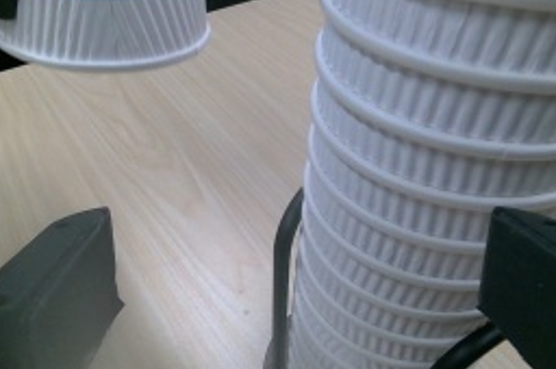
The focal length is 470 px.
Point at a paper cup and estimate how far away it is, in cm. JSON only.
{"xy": [111, 9], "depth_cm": 14.0}
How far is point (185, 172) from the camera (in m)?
0.38
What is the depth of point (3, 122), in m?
0.43
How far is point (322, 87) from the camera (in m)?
0.12
